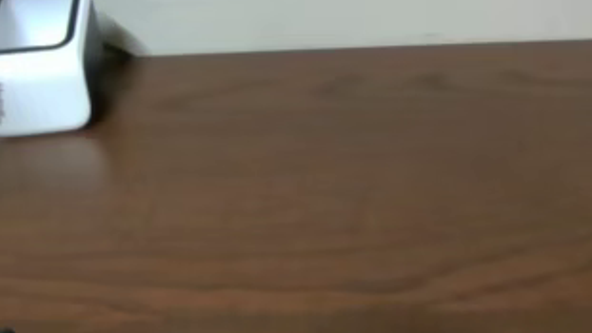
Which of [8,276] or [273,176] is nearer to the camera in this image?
[8,276]

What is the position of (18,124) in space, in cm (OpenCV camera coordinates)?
(-21.7, -3.3, 49.5)

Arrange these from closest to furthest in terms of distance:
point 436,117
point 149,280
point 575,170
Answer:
point 149,280, point 575,170, point 436,117

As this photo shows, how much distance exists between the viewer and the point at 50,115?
1.617ft

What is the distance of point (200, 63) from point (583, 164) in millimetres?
359

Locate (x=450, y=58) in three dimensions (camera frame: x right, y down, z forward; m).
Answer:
(0.147, -0.103, 0.576)

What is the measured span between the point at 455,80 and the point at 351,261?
25.1 cm

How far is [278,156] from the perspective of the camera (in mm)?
453

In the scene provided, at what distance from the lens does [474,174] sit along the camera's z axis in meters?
0.417

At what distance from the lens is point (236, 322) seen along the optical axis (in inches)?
12.67

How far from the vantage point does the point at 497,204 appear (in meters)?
0.387

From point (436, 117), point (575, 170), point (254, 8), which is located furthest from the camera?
point (254, 8)

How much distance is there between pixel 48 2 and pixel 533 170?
0.411m

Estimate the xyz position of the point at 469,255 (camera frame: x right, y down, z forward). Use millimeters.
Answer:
(100, 51, 350)

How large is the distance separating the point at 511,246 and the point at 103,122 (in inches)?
13.21

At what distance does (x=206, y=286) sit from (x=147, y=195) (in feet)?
0.341

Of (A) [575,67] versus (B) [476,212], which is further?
(A) [575,67]

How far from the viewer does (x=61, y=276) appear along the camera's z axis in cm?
36.1

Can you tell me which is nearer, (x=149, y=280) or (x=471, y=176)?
(x=149, y=280)

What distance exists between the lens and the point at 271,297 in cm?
33.4

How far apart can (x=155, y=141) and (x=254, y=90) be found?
0.355 ft

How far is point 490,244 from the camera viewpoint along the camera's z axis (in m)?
0.356

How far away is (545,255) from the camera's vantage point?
1.131 feet
